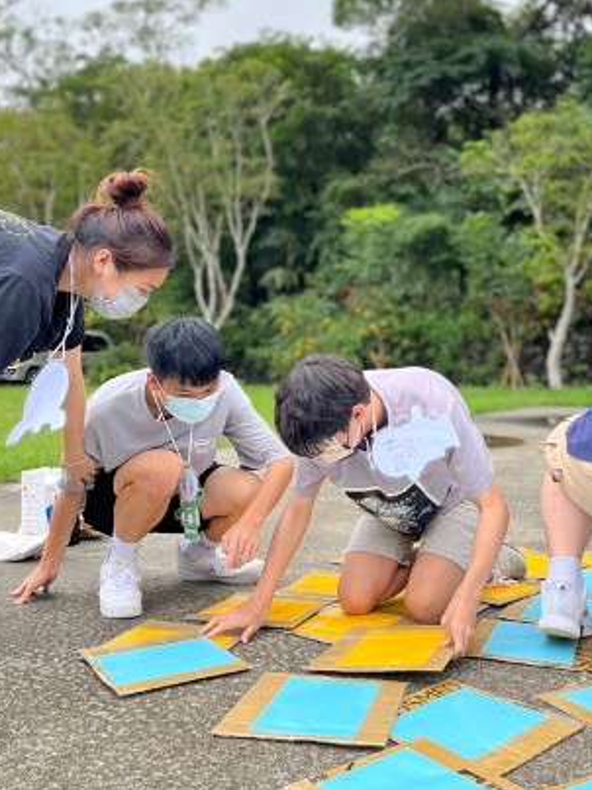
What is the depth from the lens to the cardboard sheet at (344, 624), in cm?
243.6
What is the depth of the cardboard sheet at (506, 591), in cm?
267.7
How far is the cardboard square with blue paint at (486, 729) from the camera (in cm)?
178.0
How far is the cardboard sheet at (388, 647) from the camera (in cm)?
212.5
